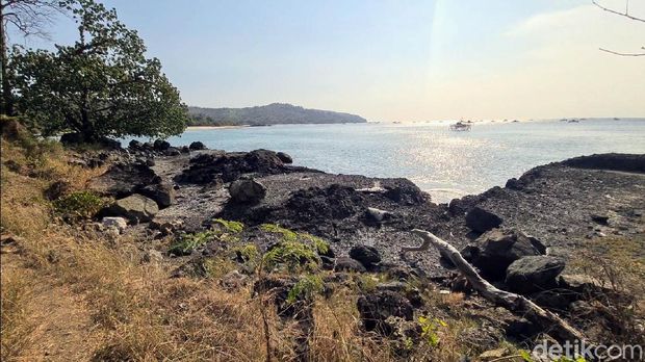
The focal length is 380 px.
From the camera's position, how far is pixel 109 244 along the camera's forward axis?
6.23 metres

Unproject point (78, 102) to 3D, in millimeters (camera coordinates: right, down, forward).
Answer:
(-12335, -3971, 19031)

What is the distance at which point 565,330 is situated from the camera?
15.6 ft

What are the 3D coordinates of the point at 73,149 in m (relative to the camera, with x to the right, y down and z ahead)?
(-11.49, -1.46, 17.36)

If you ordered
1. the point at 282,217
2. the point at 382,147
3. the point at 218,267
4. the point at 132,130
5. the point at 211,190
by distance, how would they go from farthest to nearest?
the point at 382,147 → the point at 132,130 → the point at 211,190 → the point at 282,217 → the point at 218,267

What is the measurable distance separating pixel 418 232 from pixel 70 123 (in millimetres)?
19249

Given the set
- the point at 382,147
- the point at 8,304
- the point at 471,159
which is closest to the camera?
the point at 8,304

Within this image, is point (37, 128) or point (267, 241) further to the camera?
point (37, 128)

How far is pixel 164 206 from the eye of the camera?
39.7ft

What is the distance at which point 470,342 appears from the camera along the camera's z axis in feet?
14.3

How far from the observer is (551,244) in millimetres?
10117

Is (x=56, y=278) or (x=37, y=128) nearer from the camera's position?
(x=56, y=278)

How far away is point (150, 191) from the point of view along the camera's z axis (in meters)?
11.9

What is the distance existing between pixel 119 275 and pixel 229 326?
173cm

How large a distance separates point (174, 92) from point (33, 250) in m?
19.4

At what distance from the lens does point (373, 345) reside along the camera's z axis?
3539 mm

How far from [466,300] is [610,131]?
93388 mm

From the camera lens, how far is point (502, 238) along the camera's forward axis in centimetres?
803

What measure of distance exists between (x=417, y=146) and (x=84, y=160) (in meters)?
45.5

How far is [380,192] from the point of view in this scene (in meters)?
14.5

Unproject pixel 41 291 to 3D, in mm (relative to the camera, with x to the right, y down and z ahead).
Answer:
(-2937, 1156, 3928)

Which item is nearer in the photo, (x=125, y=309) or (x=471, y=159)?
(x=125, y=309)

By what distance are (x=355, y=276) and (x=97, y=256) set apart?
414cm
